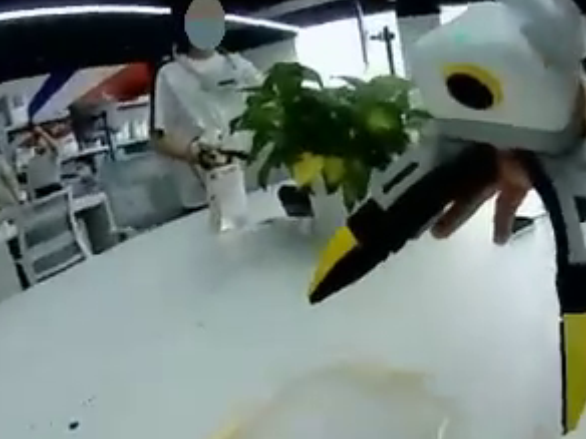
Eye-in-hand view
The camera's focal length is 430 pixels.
Question: Is the white table at (83,359) more distant from the camera than 26 inches?
Answer: no

Question: Give me the depth of pixel (101,135). Tell me briefly.
Answer: About 168.0 inches from the camera.

Question: How far from the camera would you say pixel (324,287) is? Tell me briefly.
Answer: Somewhere near 9.8 inches.

Question: Compute the depth of pixel (25,93) in camera coordinates. Tell me briefly.
Answer: It's 198.6 inches away.

Question: How far from the camera would you say pixel (498,175) is? Tell me briefly.
Answer: Maybe 8.7 inches.

Question: Pixel (548,291): more than 39 inches from the lens or not?
Answer: no

